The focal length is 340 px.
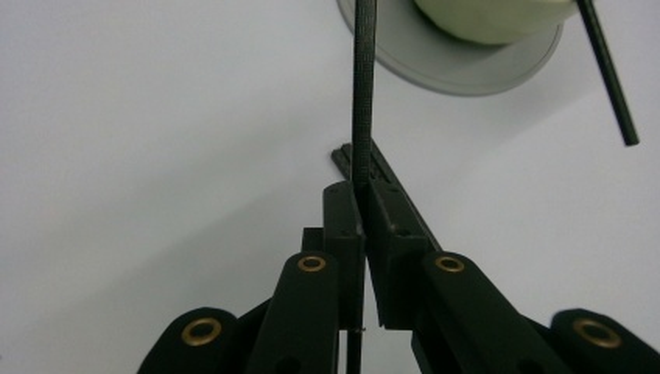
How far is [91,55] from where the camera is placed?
0.191 m

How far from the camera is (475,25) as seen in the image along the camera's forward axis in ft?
0.588

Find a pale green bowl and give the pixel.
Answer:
[491,13]

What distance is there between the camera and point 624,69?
0.233 metres

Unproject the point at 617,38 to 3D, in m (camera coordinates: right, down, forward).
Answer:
(0.204, -0.106, 0.239)

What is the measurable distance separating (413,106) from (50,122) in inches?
7.97

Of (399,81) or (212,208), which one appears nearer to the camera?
(212,208)

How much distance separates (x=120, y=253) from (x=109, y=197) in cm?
3.0

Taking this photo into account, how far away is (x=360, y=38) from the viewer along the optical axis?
94 mm

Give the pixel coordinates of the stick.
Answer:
[361,86]

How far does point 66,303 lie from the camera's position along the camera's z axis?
0.161 metres

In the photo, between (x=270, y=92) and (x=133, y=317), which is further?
(x=270, y=92)

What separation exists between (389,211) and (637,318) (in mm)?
203

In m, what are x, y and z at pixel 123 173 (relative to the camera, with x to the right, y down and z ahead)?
(-0.109, -0.007, 0.177)

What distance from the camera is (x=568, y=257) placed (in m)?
0.195

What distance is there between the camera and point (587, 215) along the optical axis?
0.664 ft

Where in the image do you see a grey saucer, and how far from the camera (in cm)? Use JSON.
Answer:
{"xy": [458, 70], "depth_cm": 21.0}

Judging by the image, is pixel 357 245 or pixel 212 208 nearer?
pixel 357 245

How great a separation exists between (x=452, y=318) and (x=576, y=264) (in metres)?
0.184

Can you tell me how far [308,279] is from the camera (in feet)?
0.217
